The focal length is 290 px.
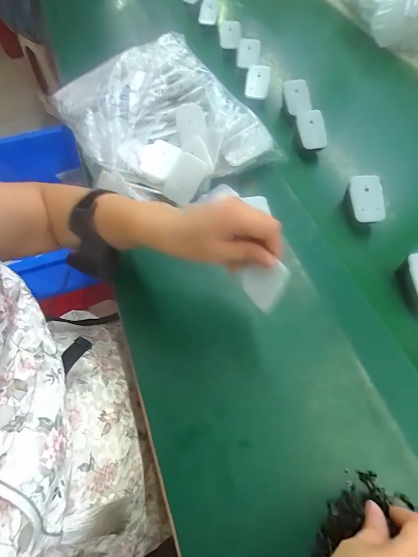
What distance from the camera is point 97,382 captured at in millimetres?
349

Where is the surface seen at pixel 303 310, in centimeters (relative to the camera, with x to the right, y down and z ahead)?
(11.9, 4.0, 36.4)

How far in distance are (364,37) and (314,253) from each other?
1.424 feet

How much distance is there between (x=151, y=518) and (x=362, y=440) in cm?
27.6

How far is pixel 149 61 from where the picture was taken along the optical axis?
0.455 metres

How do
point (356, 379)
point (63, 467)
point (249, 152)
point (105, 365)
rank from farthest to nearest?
point (249, 152) > point (105, 365) > point (356, 379) > point (63, 467)

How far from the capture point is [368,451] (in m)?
0.296

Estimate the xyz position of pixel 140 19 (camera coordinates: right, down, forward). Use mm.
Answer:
(-181, -680, 762)

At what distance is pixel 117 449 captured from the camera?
32.6 centimetres

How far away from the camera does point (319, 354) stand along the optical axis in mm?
349

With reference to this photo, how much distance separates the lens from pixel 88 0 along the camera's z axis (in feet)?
2.569

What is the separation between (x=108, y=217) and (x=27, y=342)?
0.460 feet

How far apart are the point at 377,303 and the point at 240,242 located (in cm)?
24.3

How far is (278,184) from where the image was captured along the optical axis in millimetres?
447

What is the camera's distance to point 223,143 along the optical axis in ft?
1.352

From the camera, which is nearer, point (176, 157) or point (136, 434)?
point (136, 434)

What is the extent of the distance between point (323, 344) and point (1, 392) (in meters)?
0.325

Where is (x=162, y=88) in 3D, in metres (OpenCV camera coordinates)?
(-0.072, -0.292, 0.446)

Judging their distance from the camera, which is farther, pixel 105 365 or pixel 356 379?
pixel 105 365

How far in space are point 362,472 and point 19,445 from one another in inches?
12.09

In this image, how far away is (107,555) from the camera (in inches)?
12.48

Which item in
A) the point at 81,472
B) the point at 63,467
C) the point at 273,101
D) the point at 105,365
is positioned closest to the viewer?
the point at 63,467
